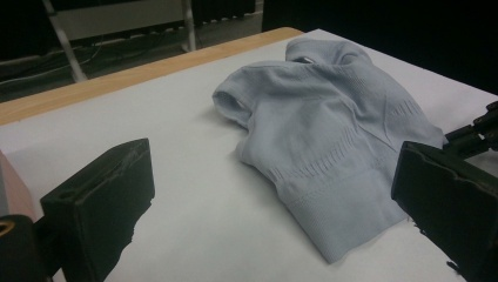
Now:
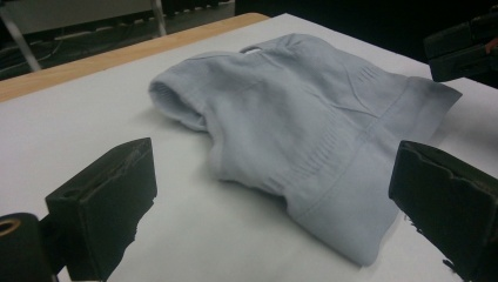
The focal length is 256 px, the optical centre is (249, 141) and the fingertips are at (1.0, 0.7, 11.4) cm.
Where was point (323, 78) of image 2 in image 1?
[360, 100]
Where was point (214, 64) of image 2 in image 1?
[265, 73]
